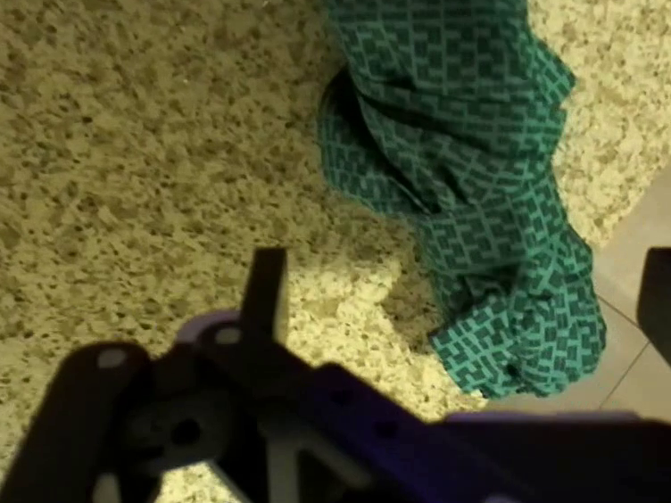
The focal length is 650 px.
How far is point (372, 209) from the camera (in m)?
0.25
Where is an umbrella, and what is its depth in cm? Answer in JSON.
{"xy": [450, 92], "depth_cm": 21.1}
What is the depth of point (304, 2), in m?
0.25
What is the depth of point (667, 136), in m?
0.30
